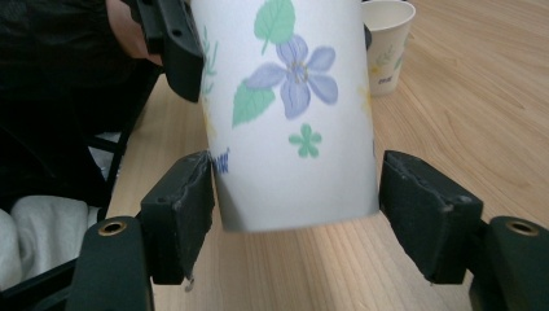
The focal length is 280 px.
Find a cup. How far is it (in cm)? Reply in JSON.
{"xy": [285, 93], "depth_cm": 8.5}
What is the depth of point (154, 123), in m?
0.378
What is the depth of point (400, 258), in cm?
18.9
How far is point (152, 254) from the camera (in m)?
0.069
